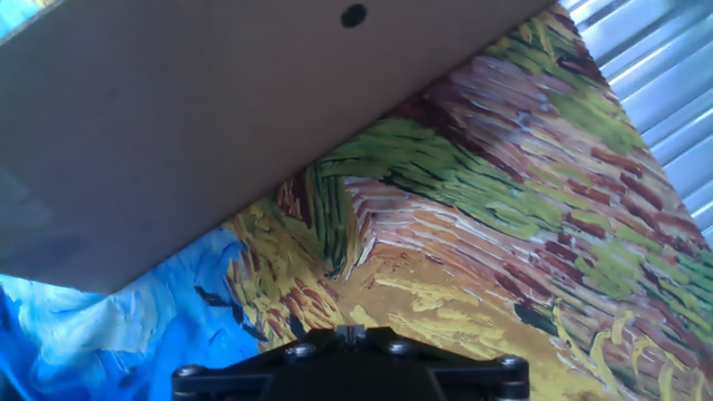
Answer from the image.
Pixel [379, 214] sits 51.3 cm from the camera.
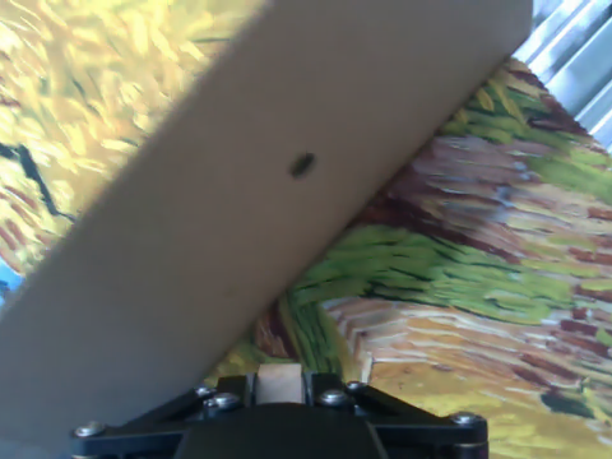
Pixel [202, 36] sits 51.5 cm from the camera.
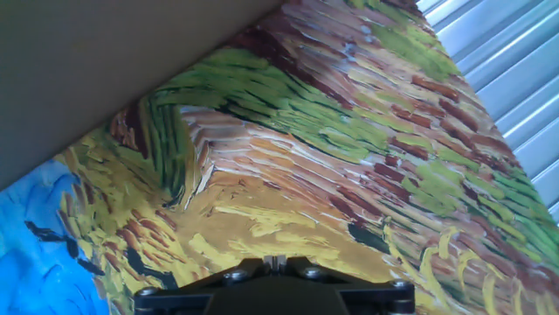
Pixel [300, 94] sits 42.0 cm from the camera.
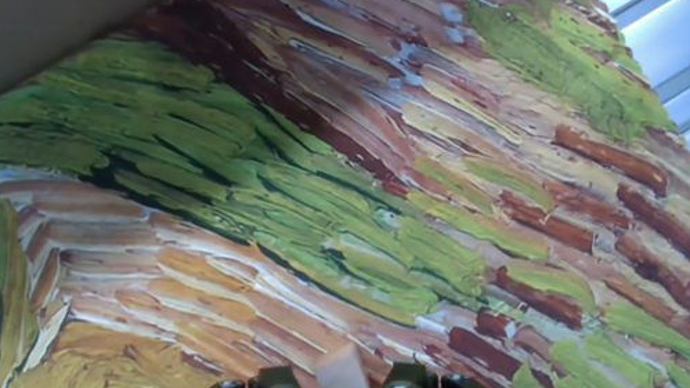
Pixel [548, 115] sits 28.9 cm from the camera.
